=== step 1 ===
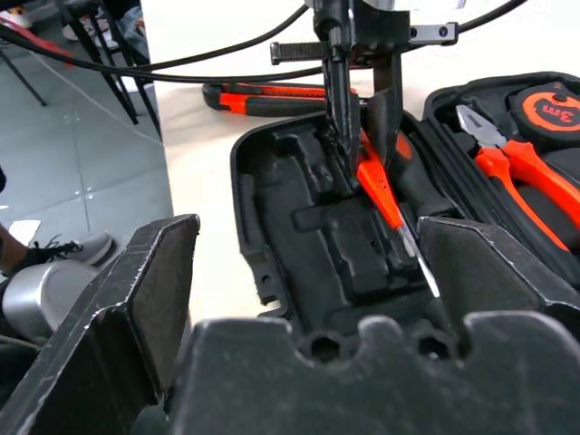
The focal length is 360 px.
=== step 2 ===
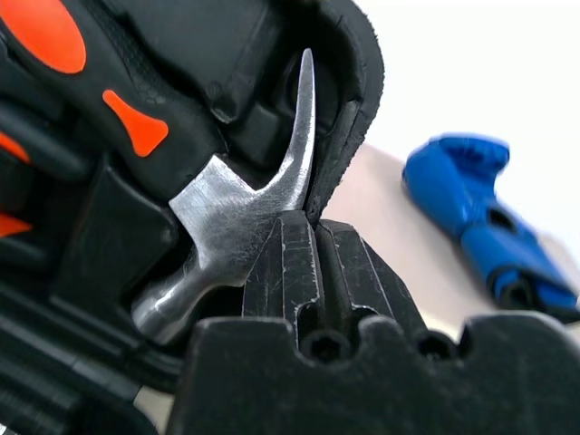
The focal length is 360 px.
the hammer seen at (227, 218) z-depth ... 11.8 cm
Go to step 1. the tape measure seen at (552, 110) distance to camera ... 26.0 cm
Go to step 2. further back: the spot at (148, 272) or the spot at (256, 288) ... The spot at (148, 272)
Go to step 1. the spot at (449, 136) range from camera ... 24.5 cm
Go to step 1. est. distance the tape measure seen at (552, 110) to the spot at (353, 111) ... 16.1 cm
